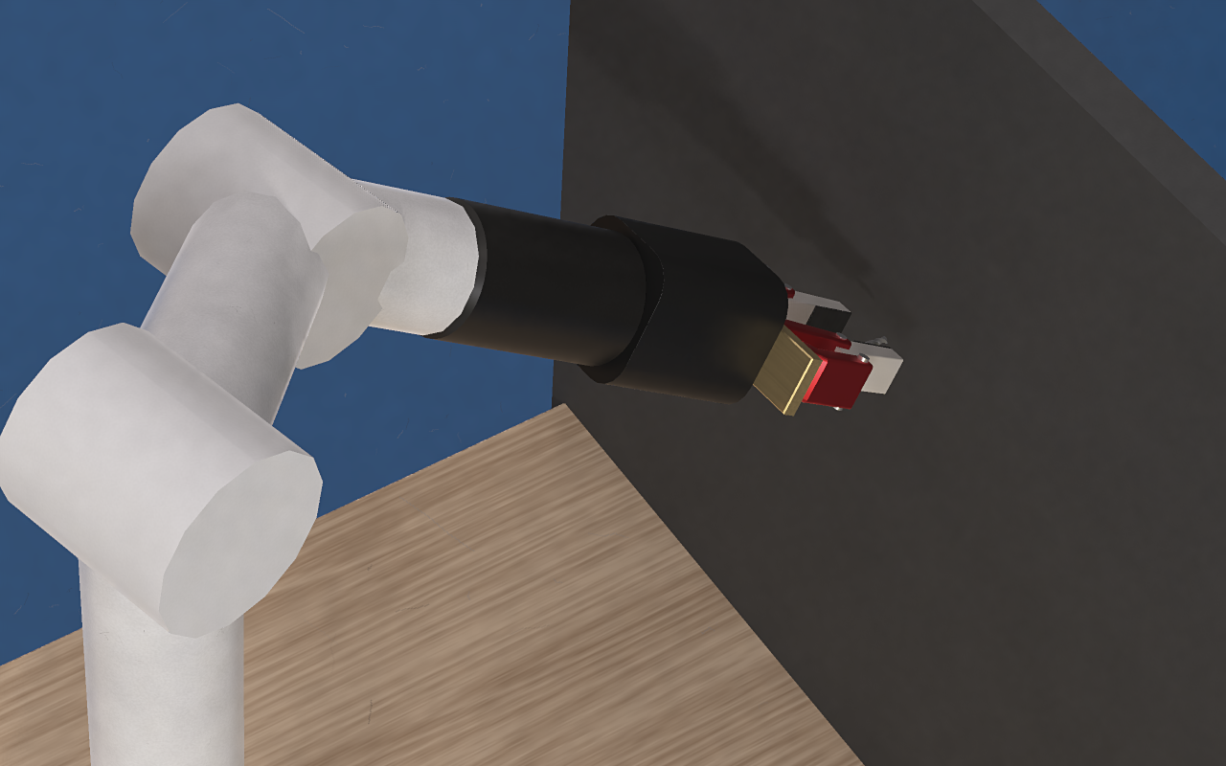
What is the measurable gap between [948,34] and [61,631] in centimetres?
164.8

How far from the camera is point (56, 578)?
272.8 cm

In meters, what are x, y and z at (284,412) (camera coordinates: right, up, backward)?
(-0.288, -0.026, -2.858)

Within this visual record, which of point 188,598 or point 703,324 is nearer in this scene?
point 188,598

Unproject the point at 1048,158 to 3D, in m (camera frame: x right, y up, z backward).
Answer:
(0.155, 0.080, -1.162)

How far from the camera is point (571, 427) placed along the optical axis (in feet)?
5.36

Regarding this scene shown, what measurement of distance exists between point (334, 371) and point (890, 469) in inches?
61.84

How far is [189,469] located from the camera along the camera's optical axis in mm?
879

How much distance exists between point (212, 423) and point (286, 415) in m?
1.97

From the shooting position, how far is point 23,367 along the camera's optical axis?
2879 millimetres

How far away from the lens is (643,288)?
115.4 cm

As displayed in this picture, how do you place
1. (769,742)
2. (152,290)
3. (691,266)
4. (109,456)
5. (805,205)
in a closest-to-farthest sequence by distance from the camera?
(109,456), (691,266), (805,205), (769,742), (152,290)

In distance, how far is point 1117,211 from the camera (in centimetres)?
113.7

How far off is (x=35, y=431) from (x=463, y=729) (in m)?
0.64

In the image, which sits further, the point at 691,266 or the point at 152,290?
the point at 152,290

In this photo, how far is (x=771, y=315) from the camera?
118.9 centimetres

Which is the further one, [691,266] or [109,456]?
[691,266]

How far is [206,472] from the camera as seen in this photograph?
2.881 feet

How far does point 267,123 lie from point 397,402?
1797 millimetres

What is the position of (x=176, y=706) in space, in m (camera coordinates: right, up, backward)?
(-0.128, -0.095, -0.954)

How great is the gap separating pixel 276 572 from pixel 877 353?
37.5cm

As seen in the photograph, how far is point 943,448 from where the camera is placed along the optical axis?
1316 millimetres

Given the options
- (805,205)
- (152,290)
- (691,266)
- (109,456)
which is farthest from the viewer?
(152,290)
